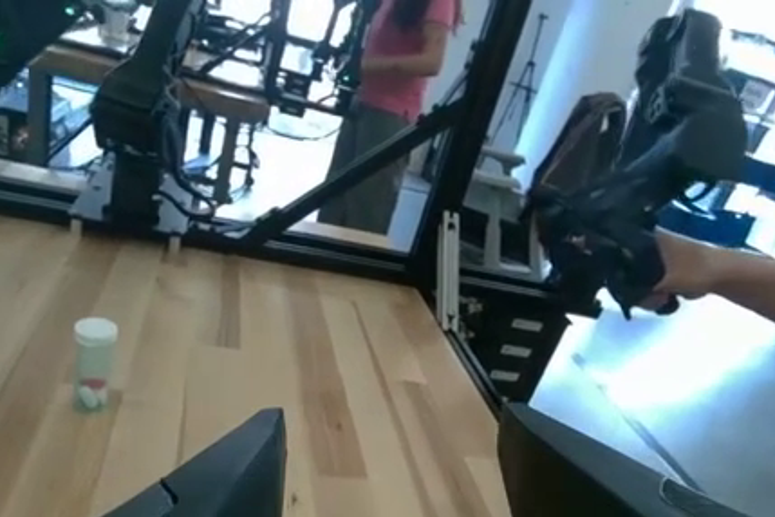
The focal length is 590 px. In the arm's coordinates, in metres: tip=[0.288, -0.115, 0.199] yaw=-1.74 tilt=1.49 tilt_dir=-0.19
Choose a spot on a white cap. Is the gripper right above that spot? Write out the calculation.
White cap: at (98, 333)
Where the gripper would land: below the image
Error right in the image ≈ -0.134 m
Error up in the image ≈ 0.252 m
Image right, in the arm's axes = (cos(yaw), sin(yaw)) = (cos(-1.74), sin(-1.74)) = (-0.168, -0.986)
Image up, in the arm's axes = (-sin(yaw), cos(yaw)) = (0.986, -0.168)
Move = error right · image right + error up · image up = -0.134 · (-0.168, -0.986) + 0.252 · (0.986, -0.168) = (0.271, 0.090) m
Goal = tip + move = (0.288, -0.115) + (0.271, 0.090) = (0.559, -0.025) m
Length of the move = √(0.271² + 0.090²) = 0.286 m
Lined up (within 0.02 m)? 0.286 ≥ 0.02, so no
